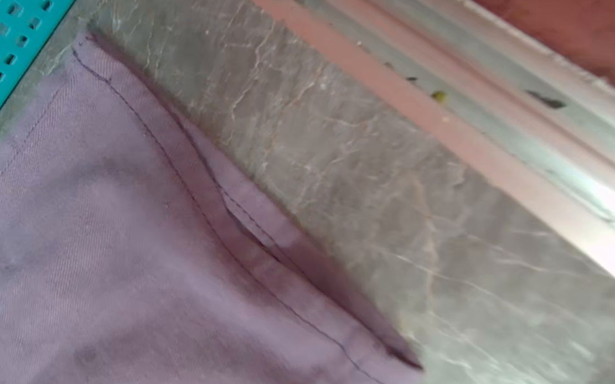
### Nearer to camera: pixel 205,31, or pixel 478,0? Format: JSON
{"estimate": "pixel 205,31"}

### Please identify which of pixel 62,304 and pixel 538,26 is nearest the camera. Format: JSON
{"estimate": "pixel 62,304"}

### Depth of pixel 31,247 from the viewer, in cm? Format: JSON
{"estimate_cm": 17.3}

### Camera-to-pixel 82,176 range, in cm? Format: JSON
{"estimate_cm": 17.6}

